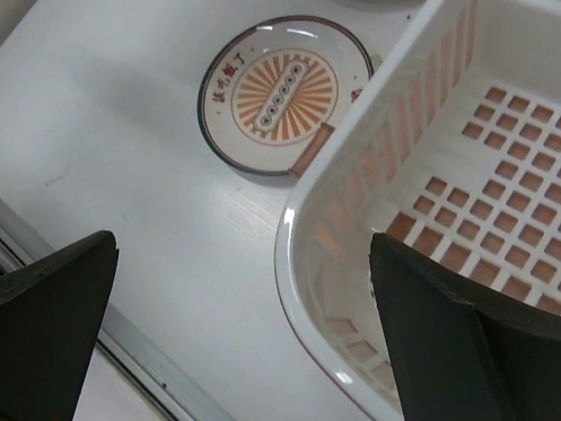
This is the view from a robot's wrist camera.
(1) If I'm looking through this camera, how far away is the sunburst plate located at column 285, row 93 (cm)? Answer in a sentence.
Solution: Relative to the camera, the sunburst plate located at column 285, row 93 sits at a depth of 49.8 cm.
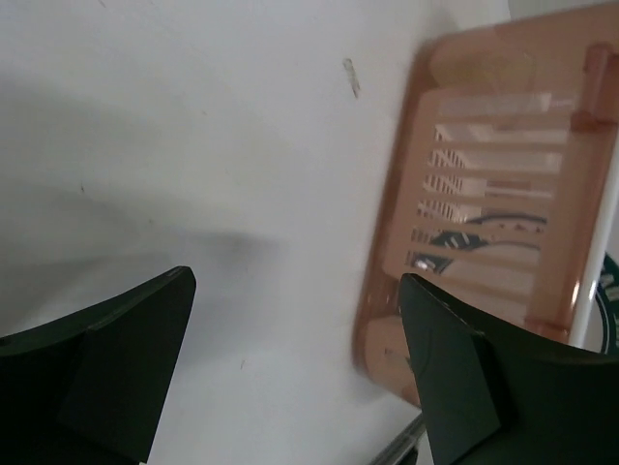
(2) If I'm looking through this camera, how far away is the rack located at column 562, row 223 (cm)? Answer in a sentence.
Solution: Relative to the camera, the rack located at column 562, row 223 sits at a depth of 24.9 cm.
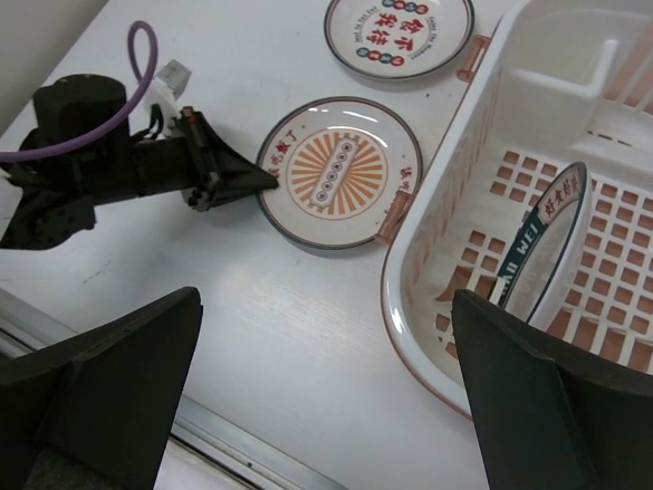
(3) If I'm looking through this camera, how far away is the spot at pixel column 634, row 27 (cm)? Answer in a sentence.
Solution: Relative to the camera, the spot at pixel column 634, row 27 sits at a depth of 39.7 cm.
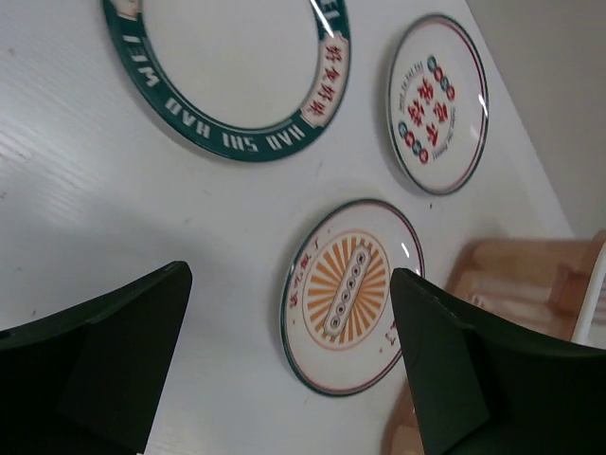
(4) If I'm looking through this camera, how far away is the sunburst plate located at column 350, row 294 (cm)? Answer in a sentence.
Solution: Relative to the camera, the sunburst plate located at column 350, row 294 sits at a depth of 38.4 cm.
